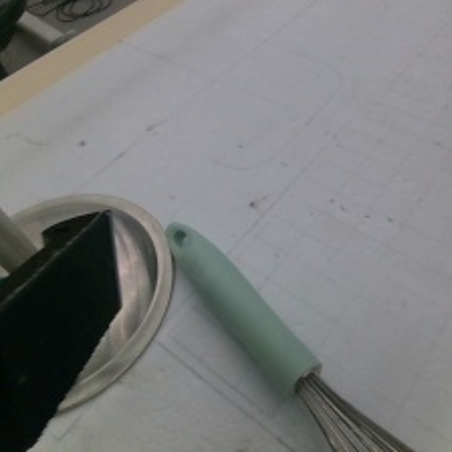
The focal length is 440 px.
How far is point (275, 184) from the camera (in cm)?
30.3
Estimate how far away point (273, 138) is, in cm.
33.2
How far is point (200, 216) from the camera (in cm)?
29.0
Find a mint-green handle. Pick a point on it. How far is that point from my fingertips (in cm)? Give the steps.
Where the fingertips would meet: at (303, 238), depth ~ 11.4 cm
Mint-green handle: at (283, 356), depth ~ 20.5 cm
Forward = object depth - fingertip depth = 20.5 - 11.4 = 9.1 cm
Right of the fingertips ~ -0.2 cm
Down from the fingertips ~ 6.1 cm
Distance = sqrt(forward**2 + right**2 + down**2) = sqrt(9.1**2 + (-0.2)**2 + 6.1**2) = 11.0 cm
